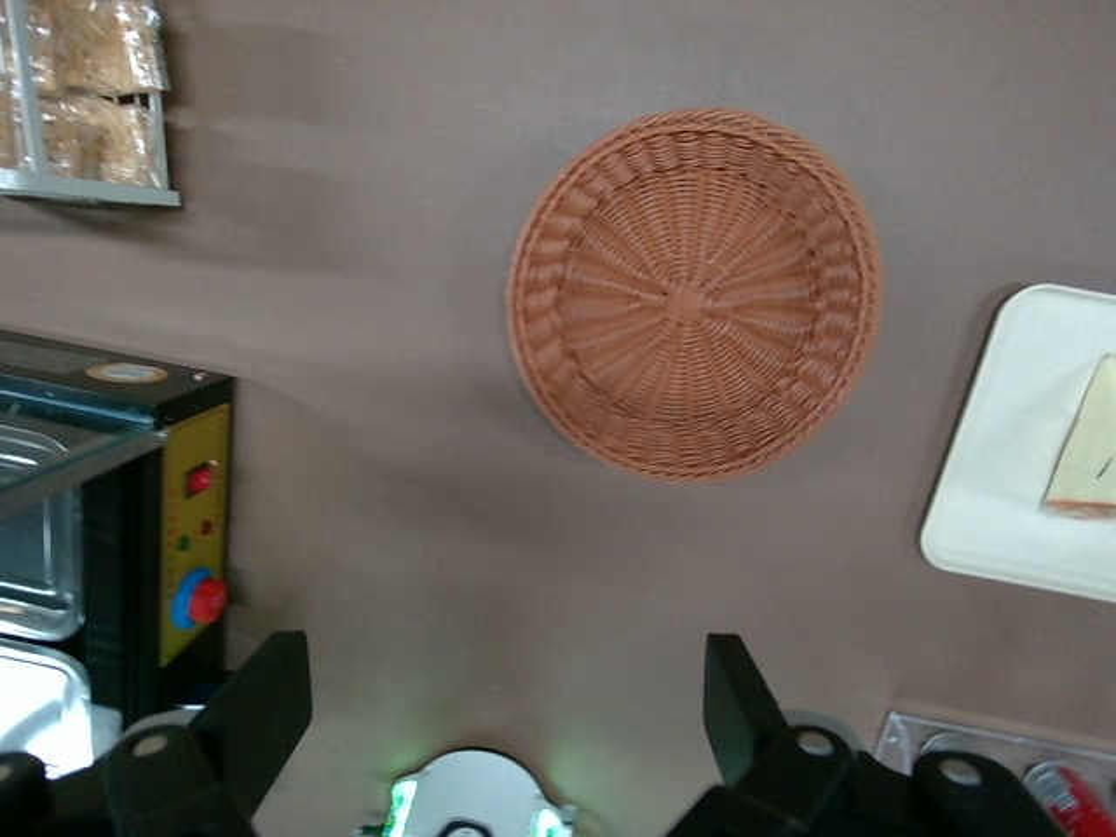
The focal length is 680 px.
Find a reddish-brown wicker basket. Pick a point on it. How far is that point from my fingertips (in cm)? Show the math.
Where the fingertips would meet: pixel (512, 644), depth ≈ 16.3 cm
Reddish-brown wicker basket: pixel (694, 283), depth ≈ 57.3 cm
Forward = object depth − fingertip depth = 57.3 − 16.3 = 41.0 cm
Right of the fingertips ≈ 12.4 cm
Down from the fingertips ≈ -17.5 cm
Distance = √(forward² + right² + down²) = √(41.0² + 12.4² + (-17.5)²) = 46.3 cm
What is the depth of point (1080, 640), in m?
0.643
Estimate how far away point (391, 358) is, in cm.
62.7
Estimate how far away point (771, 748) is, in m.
0.104
